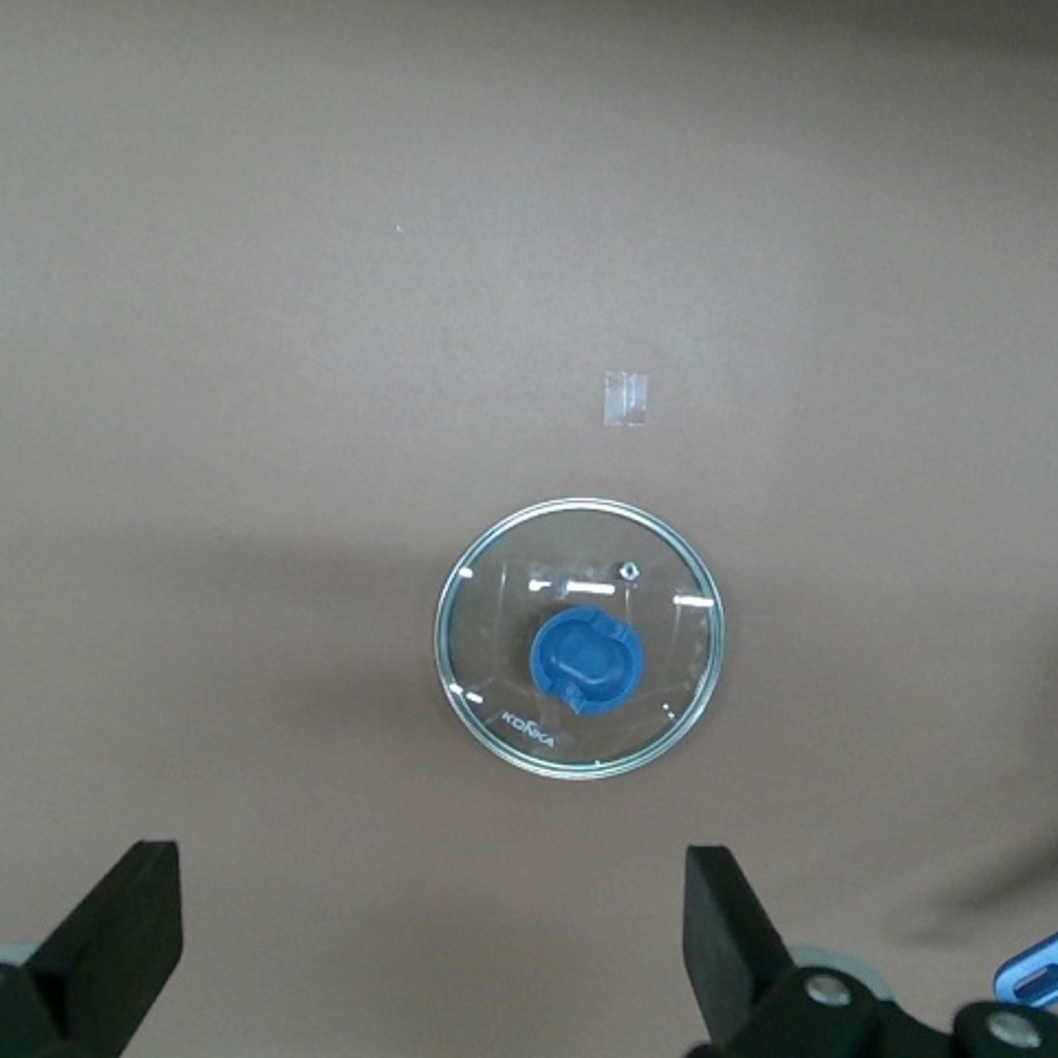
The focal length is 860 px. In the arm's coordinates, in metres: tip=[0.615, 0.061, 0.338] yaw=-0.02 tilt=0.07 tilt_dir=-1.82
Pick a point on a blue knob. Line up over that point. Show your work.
Blue knob: at (587, 655)
Where the gripper would land: (481, 554)
Gap right in the picture ≈ 0.057 m
Gap up in the picture ≈ -0.048 m
Picture right, in the arm's axes = (cos(yaw), sin(yaw)) = (cos(-0.02), sin(-0.02)) = (1.000, -0.020)
Picture up, in the arm's axes = (-sin(yaw), cos(yaw)) = (0.020, 1.000)
Move = gap right × picture right + gap up × picture up = 0.057 × (1.000, -0.020) + (-0.048) × (0.020, 1.000) = (0.056, -0.049) m
Goal = tip + move = (0.615, 0.061) + (0.056, -0.049) = (0.671, 0.012) m
Length of the move = √(0.056² + (-0.049)²) = 0.074 m
Already lined up (within 0.02 m)? 0.074 ≥ 0.02, so no
